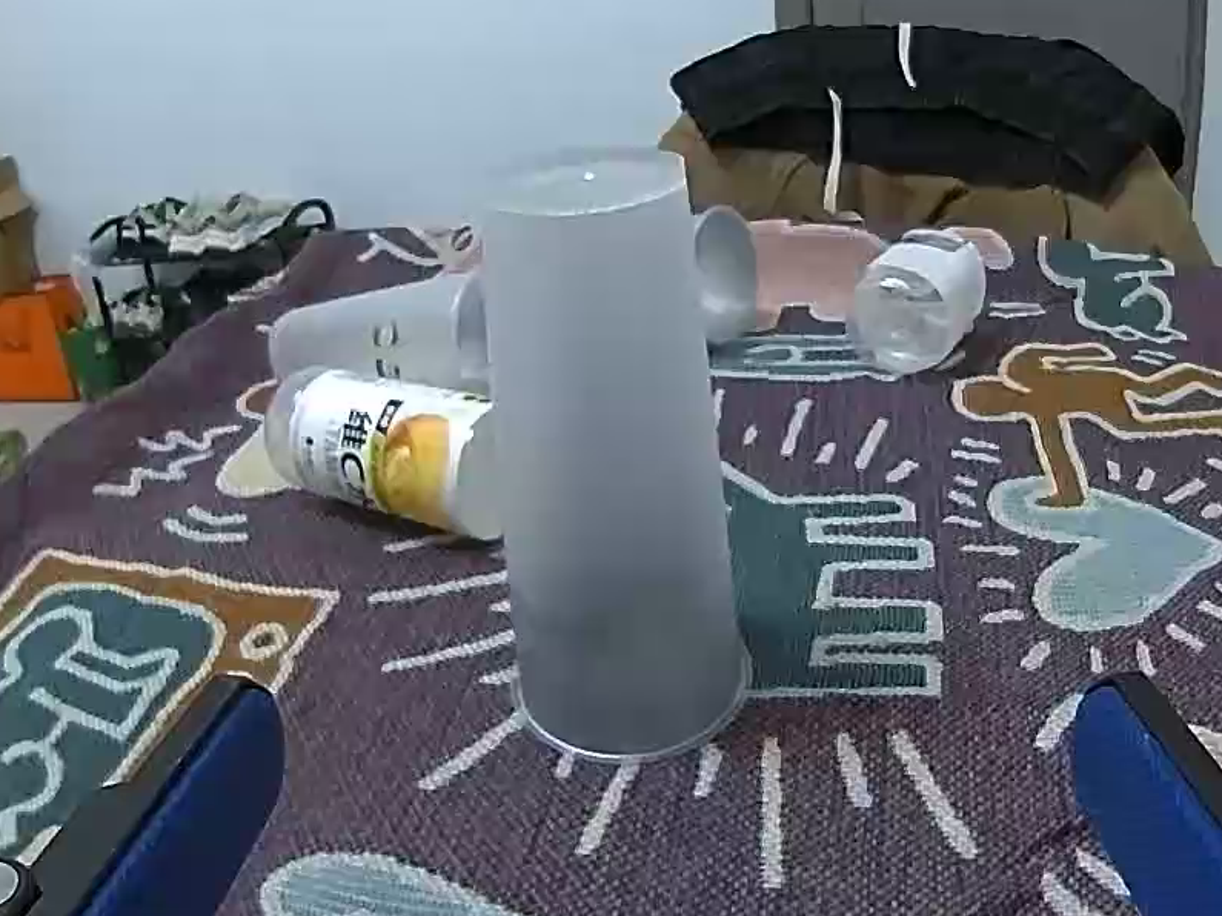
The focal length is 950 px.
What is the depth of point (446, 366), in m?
0.479
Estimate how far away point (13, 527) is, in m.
0.406
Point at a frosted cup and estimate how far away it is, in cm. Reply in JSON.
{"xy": [627, 647], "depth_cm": 28.8}
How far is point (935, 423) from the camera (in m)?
0.494
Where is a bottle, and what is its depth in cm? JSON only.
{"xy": [389, 446], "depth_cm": 39.8}
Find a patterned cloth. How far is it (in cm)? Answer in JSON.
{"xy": [858, 912], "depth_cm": 24.1}
